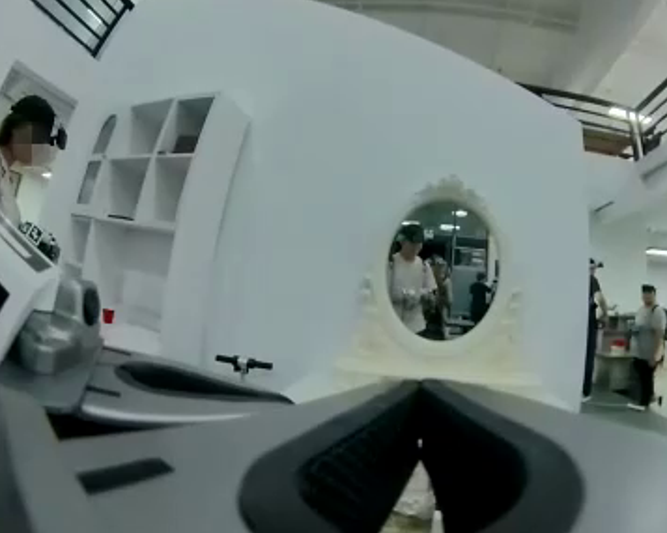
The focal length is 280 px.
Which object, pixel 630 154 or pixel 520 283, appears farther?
pixel 630 154

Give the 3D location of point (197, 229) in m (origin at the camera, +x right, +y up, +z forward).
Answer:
(-0.586, 0.148, 1.220)

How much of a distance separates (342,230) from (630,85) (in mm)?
5669

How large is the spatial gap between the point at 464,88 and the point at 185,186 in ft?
4.190

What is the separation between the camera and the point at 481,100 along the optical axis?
1.020m

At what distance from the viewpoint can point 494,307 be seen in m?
0.928

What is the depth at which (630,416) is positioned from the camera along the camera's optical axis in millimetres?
1575

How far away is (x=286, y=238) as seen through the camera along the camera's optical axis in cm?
122.7

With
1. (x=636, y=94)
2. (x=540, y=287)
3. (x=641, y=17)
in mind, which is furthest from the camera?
(x=636, y=94)

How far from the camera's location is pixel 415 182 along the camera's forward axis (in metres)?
1.070

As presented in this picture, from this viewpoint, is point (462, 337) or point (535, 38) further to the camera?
point (535, 38)

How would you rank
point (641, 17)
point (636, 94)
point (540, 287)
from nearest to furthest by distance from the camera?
point (540, 287)
point (641, 17)
point (636, 94)

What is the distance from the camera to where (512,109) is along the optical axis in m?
0.978

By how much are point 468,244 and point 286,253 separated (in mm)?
748

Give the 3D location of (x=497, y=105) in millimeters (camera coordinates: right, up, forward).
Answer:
(704, 735, 997)

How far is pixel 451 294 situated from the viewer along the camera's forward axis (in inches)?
40.41

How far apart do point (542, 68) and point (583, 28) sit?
1.115 m

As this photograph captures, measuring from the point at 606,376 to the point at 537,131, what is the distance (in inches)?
139.63

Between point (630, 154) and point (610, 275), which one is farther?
point (610, 275)

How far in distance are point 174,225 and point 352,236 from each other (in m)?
0.715

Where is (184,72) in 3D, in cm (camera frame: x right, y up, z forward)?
(-96.0, 109.4, 146.8)

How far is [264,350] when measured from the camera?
1225 mm

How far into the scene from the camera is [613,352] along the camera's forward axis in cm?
235.5
